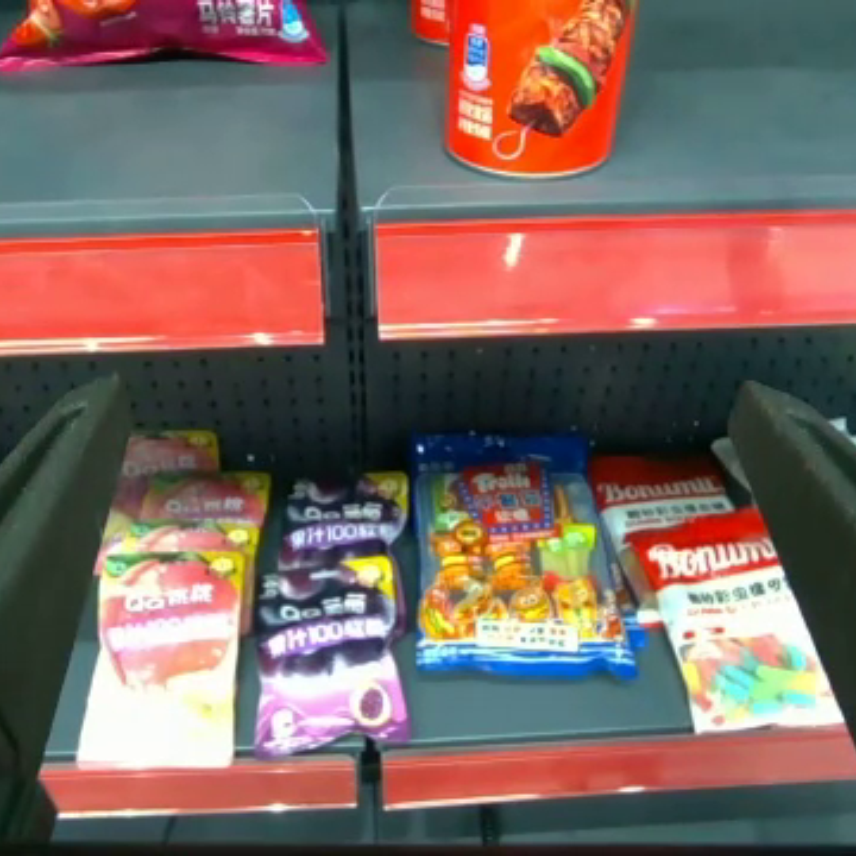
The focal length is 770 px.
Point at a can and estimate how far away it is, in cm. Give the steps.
Pixel: (538, 48)
Opposite edges: (448, 89), (621, 89)
Span in pixels = 621 - 448 = 173 px
Real span ≈ 6.4 cm
Depth = focal length × real span / span in pixels = 770 × 6.4 / 173 = 28.5 cm
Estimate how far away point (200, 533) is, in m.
0.667
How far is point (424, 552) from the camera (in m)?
0.644
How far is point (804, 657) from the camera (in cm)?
58.3
